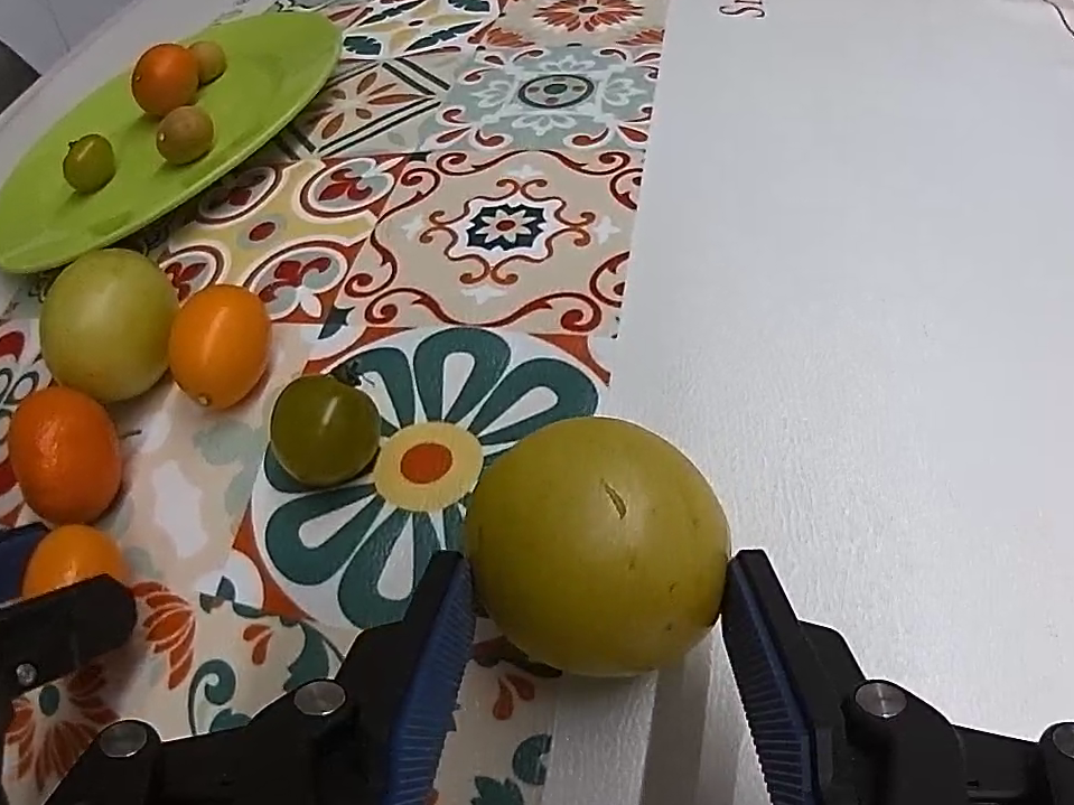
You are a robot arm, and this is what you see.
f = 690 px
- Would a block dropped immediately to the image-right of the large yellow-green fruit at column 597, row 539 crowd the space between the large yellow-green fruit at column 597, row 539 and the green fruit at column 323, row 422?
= no
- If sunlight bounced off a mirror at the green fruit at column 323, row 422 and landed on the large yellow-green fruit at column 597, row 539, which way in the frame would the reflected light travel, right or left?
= right
